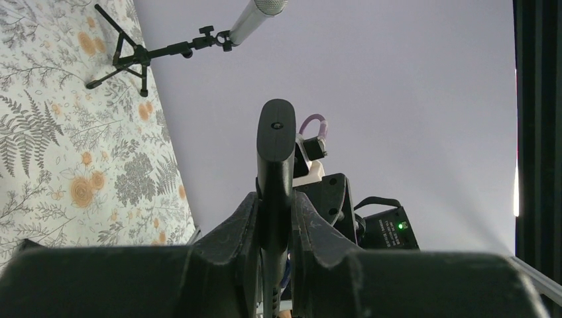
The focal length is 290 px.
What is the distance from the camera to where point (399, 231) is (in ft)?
0.955

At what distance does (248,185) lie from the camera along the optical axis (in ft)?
2.708

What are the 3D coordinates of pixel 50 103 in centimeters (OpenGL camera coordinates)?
(-31.9, 8.0, -38.7)

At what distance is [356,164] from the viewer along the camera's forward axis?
810 mm

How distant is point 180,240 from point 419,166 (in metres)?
0.676

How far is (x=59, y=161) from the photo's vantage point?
0.385 metres

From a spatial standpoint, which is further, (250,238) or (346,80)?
(346,80)

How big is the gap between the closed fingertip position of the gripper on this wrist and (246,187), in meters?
0.687

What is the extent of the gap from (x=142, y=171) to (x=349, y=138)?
527 mm

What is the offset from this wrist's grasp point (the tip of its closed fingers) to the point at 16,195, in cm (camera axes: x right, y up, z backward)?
(-29.6, -1.8, -16.7)

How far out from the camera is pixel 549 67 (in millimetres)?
1818

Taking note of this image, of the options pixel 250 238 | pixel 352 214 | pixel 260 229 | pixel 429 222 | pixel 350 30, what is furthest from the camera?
pixel 429 222

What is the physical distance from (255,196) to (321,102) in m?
0.680

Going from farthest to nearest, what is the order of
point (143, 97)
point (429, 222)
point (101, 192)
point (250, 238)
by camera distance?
point (429, 222) > point (143, 97) > point (101, 192) > point (250, 238)

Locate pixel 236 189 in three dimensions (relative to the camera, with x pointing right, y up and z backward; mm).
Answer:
(-134, -78, -827)

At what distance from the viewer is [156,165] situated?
26.09 inches

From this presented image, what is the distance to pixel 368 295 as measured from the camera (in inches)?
1.20

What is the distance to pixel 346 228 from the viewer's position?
9.40 inches

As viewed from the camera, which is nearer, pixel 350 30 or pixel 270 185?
pixel 270 185

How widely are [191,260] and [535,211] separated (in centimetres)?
280.4

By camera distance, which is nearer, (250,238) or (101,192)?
(250,238)

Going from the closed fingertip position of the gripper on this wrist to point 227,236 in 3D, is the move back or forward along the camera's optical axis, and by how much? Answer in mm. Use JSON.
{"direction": "back", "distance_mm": 64}

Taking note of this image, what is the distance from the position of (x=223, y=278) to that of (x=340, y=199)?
20.0 centimetres

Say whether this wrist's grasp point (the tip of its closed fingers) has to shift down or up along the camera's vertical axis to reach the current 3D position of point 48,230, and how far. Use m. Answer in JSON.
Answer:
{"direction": "down", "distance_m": 0.066}

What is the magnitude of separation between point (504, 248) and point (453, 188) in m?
0.266

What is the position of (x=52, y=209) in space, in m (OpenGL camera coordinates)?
(-0.292, -0.060, -0.358)

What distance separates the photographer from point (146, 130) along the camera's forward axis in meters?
0.642
